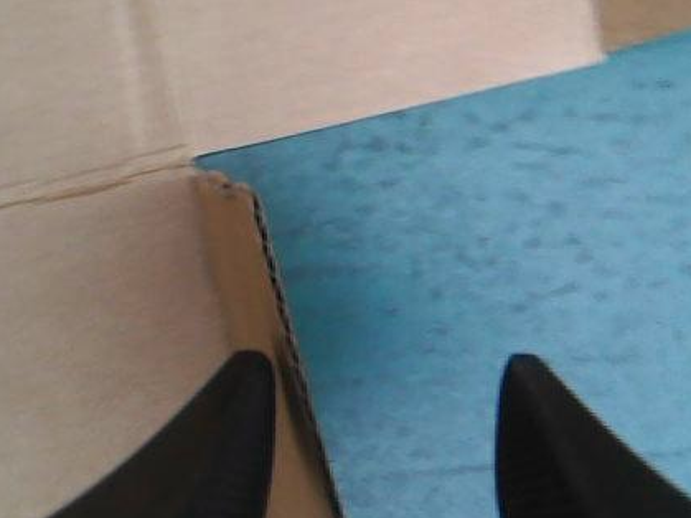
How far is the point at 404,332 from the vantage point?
0.660ft

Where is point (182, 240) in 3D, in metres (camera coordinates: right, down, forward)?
(-0.038, -0.004, 0.190)

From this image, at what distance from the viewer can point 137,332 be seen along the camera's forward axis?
7.54 inches

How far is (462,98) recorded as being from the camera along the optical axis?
196 millimetres

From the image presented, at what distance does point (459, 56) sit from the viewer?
0.635 ft

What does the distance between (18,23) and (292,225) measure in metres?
0.07

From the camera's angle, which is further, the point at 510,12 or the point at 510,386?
the point at 510,12

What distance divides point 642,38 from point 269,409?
138 millimetres

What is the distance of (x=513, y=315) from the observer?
8.03 inches

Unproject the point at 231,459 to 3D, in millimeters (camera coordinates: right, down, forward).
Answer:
(-13, 23, 95)

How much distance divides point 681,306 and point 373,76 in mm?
99

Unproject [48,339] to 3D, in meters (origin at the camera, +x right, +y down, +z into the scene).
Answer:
(-0.067, 0.018, 0.189)

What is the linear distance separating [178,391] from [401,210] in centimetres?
6.7

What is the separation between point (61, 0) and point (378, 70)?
2.84 inches

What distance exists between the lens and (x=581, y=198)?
202mm

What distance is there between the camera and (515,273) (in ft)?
0.67

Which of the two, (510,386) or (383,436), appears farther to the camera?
(383,436)

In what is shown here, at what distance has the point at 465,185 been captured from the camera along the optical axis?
0.20 m

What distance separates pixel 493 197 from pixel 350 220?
1.42 inches

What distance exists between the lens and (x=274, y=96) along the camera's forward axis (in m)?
0.19

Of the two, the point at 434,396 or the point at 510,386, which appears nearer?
the point at 510,386
